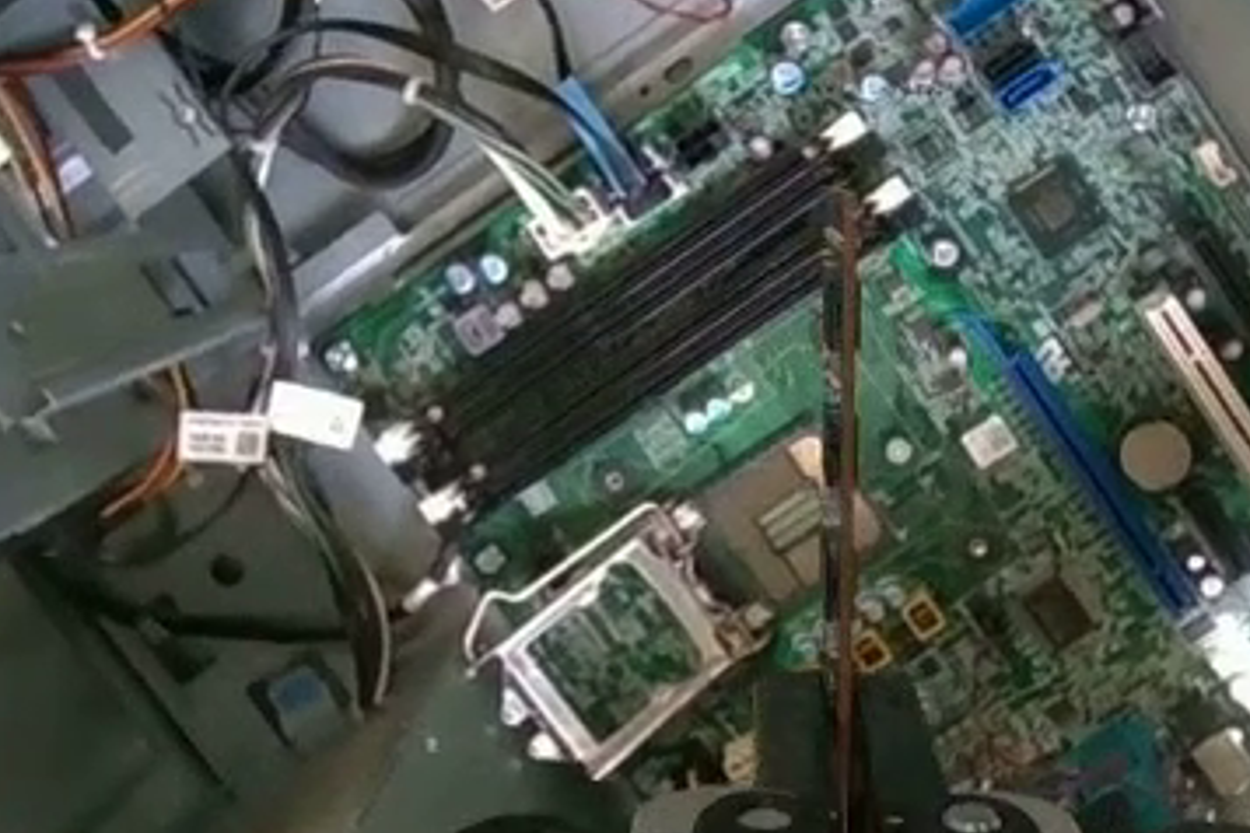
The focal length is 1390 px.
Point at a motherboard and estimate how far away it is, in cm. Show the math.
Pixel: (1143, 477)
Opposite edges: (656, 113), (1143, 806)
Apparent size = √((1143 − 656)² + (806 − 113)²) = 847 px
Physical size ≈ 23.9 cm
Distance from the camera = focal length × physical size ÷ apparent size = 1390 × 23.9 ÷ 847 = 39.2 cm
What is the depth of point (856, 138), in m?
0.374
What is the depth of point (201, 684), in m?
0.416
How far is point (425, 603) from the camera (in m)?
0.398
